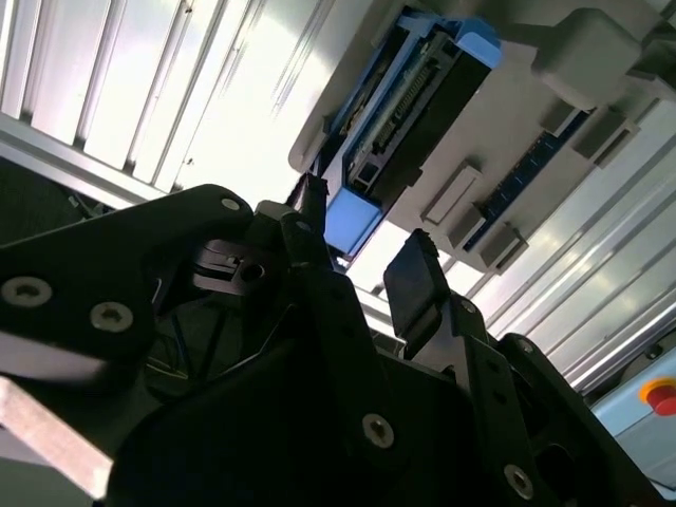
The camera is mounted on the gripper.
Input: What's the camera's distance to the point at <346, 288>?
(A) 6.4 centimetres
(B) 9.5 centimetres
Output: B
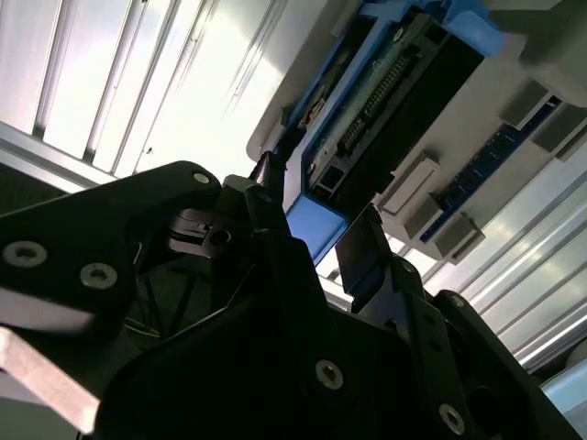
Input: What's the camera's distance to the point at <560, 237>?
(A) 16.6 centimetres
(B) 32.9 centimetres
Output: B
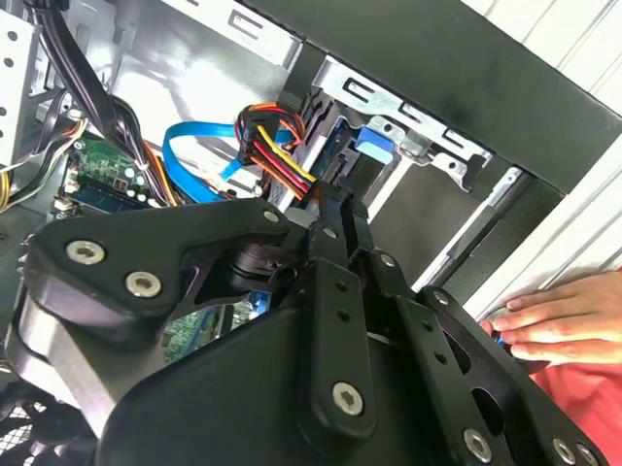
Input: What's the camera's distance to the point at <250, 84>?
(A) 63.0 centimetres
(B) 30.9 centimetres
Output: B
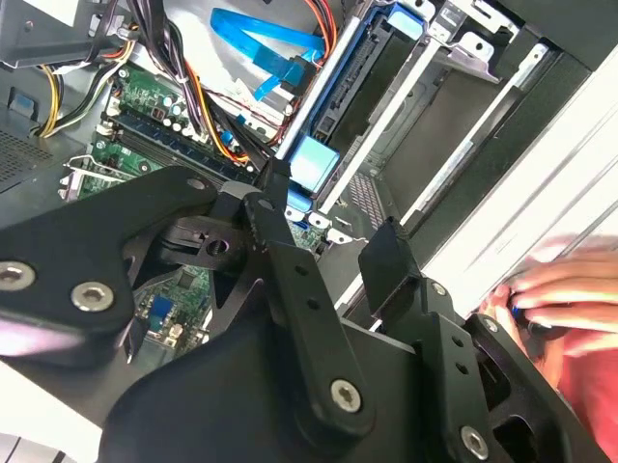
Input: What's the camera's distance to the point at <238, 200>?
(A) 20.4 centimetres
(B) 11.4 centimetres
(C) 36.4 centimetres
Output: B
